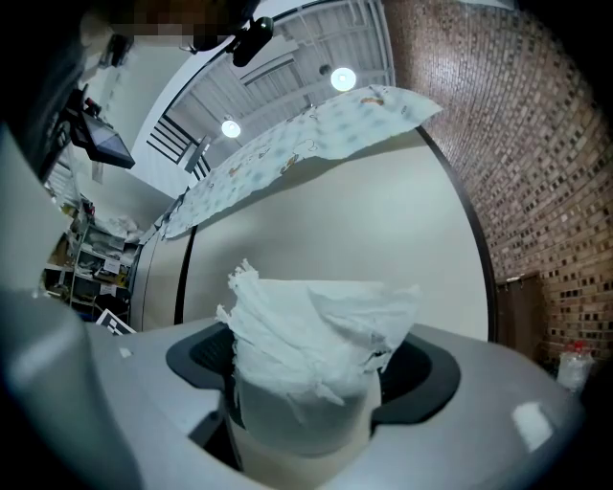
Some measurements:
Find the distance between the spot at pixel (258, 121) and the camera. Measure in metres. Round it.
Approximately 2.20 metres.

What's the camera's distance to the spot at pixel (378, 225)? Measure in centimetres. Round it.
22 centimetres.

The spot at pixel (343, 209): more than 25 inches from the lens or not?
nope

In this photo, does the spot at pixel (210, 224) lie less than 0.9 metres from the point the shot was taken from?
yep

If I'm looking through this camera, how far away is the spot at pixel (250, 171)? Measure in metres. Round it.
Somewhere near 0.45 metres.

